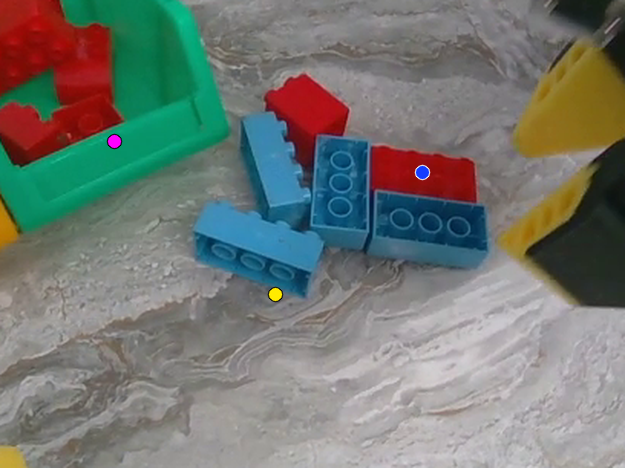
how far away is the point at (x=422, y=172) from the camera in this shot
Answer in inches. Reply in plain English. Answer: 13.8 inches or so.
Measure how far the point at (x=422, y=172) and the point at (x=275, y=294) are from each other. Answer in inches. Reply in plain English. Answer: My estimate is 4.4 inches.
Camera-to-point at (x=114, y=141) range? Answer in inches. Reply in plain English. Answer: It's roughly 12.0 inches from the lens.
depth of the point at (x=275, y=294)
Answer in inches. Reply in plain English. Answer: I'd estimate 12.5 inches.
